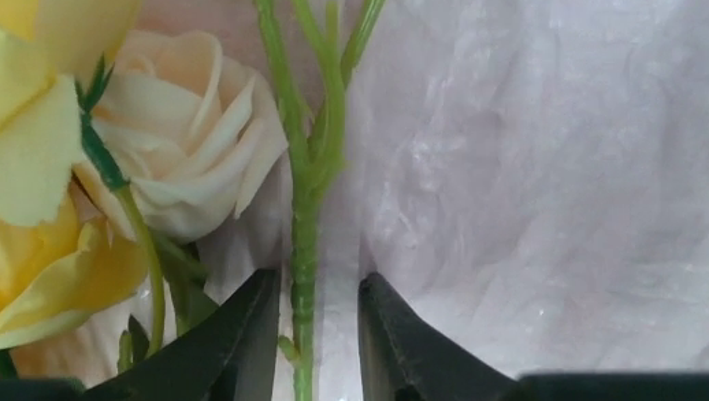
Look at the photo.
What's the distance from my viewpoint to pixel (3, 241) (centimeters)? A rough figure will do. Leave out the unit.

9

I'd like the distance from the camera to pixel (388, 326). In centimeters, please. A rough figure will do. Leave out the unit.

10

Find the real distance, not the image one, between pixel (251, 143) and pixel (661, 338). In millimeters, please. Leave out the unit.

109

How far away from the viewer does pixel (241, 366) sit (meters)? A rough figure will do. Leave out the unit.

0.09

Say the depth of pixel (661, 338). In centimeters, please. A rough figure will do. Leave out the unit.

14

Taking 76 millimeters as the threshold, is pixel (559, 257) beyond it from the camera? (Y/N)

Y

